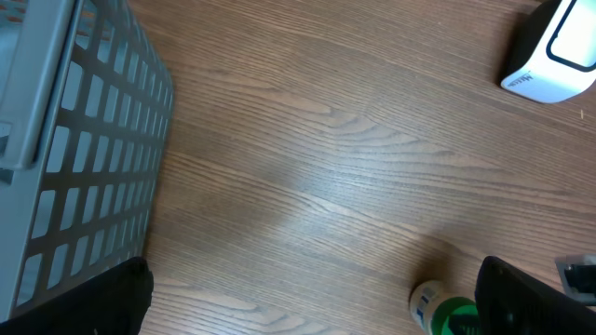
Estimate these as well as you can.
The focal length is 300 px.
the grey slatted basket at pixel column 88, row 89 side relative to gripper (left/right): left
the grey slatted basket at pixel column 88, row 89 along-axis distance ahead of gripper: 4 in
